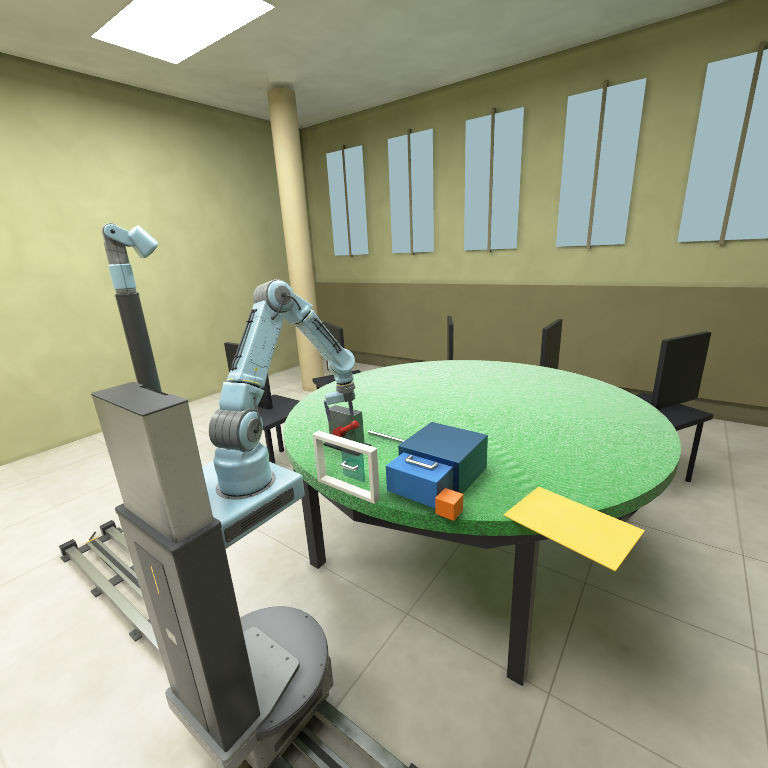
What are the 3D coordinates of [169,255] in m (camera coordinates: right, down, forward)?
(-2.165, -1.297, 4.105)

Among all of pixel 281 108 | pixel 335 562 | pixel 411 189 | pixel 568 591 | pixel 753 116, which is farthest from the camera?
pixel 411 189

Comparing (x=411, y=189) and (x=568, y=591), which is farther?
(x=411, y=189)

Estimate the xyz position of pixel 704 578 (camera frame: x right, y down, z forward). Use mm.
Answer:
(1487, 902, 1887)

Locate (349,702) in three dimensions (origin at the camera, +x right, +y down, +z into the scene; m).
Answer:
(-0.123, 1.134, 1.448)

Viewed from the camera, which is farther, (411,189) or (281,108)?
(411,189)

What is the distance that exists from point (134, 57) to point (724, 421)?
5559 mm

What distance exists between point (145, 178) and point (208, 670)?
4.268m

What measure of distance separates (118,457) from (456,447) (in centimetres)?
92.5

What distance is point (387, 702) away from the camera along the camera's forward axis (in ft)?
4.730

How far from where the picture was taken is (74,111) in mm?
3332

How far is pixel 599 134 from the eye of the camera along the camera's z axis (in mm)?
3361

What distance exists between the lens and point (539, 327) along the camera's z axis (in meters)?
4.073

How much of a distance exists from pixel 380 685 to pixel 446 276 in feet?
12.853

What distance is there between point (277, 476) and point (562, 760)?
124.3 centimetres

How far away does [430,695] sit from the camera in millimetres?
1457

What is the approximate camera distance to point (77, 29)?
2.711m

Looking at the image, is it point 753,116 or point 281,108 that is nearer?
point 753,116

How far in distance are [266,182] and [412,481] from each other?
4801 mm

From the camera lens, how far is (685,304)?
3332mm

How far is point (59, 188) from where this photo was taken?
3329 millimetres

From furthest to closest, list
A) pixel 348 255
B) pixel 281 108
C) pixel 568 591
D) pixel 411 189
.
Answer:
1. pixel 348 255
2. pixel 411 189
3. pixel 281 108
4. pixel 568 591

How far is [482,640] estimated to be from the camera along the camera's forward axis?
1.648 meters
